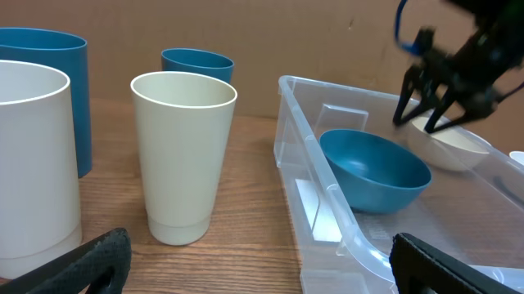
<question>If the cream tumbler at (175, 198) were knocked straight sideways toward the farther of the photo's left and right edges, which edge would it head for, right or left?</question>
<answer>Right</answer>
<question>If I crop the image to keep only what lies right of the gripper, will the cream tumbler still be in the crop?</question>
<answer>No</answer>
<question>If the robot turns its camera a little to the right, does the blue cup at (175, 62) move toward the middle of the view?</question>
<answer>No</answer>
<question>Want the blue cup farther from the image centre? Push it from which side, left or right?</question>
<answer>Right</answer>
